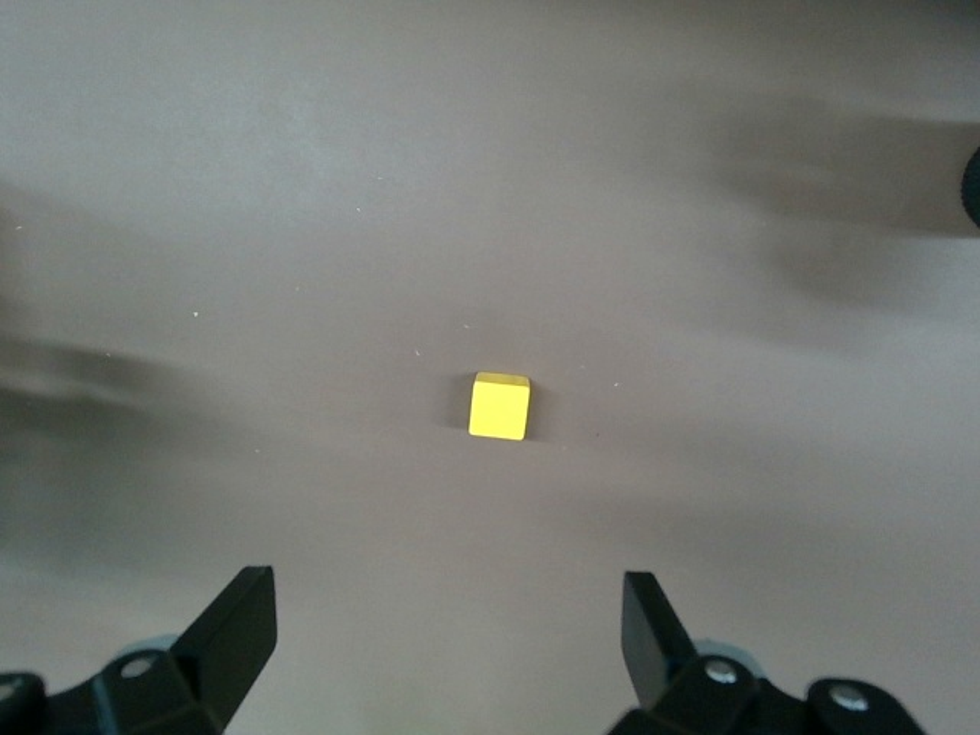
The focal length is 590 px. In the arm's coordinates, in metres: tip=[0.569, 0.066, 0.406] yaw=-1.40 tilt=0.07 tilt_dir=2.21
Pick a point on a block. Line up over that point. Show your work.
Block: pixel (501, 405)
Where the gripper would land: (505, 369)
Error right in the image ≈ -0.002 m
Error up in the image ≈ -0.025 m
Image right, in the arm's axes = (cos(yaw), sin(yaw)) = (cos(-1.40), sin(-1.40)) = (0.170, -0.985)
Image up, in the arm's axes = (-sin(yaw), cos(yaw)) = (0.985, 0.170)
Move = error right × image right + error up × image up = -0.002 × (0.170, -0.985) + (-0.025) × (0.985, 0.170) = (-0.025, -0.002) m
Goal = tip + move = (0.569, 0.066) + (-0.025, -0.002) = (0.544, 0.064) m
Length of the move = √((-0.025)² + (-0.002)²) = 0.025 m
Already lined up (within 0.02 m)? 0.025 ≥ 0.02, so no
